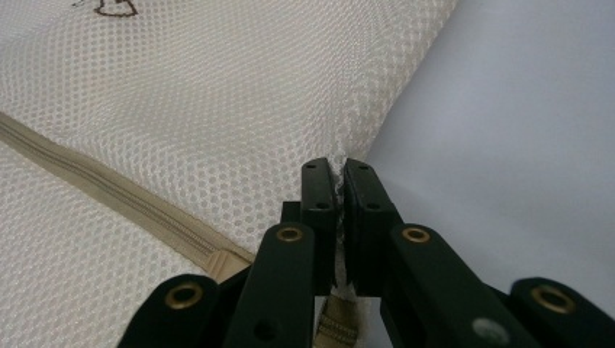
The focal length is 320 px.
Find the zipper and give the pixel.
Answer: x=109, y=193
From where this photo was taken, how far away is the spot at x=229, y=96?
Answer: roughly 16.4 cm
What is the distance between the camera and the spot at x=504, y=93?
Answer: roughly 13.3 cm
